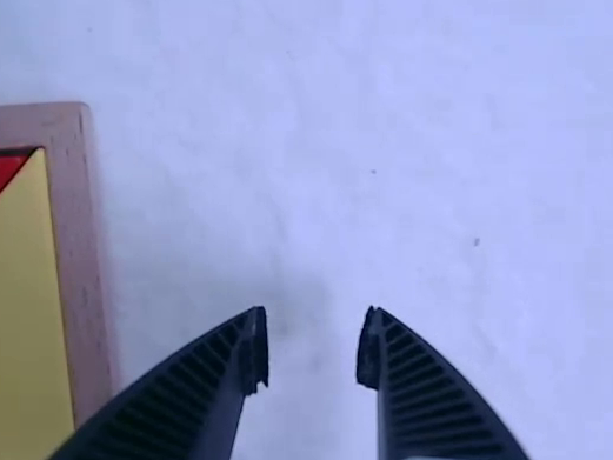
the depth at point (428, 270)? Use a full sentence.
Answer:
The camera sees point (428, 270) at a depth of 13.9 cm.
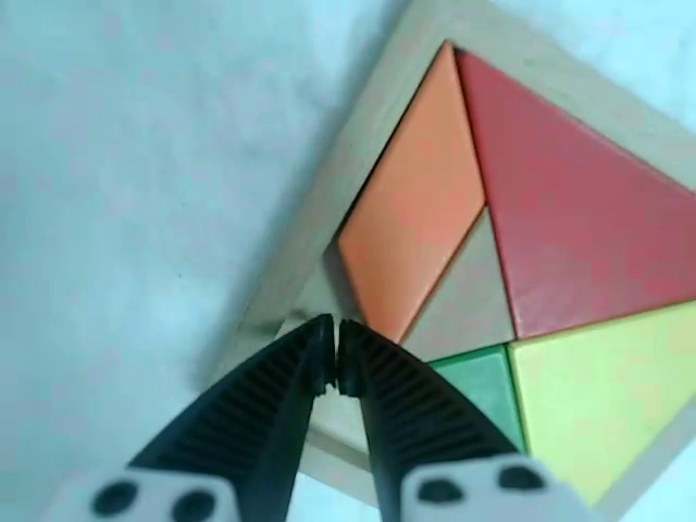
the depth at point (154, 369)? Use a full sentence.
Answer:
The camera sees point (154, 369) at a depth of 13.0 cm.
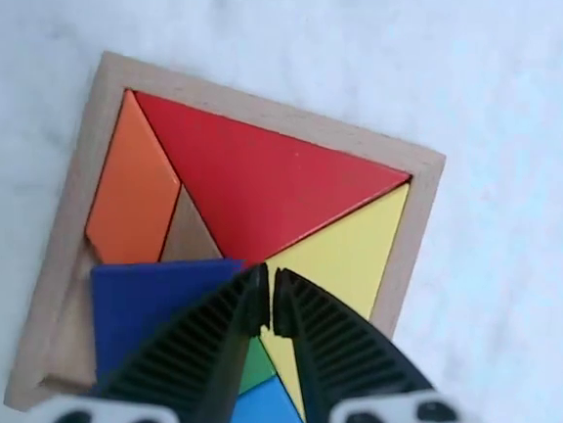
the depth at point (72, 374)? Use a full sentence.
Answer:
The camera sees point (72, 374) at a depth of 15.1 cm.
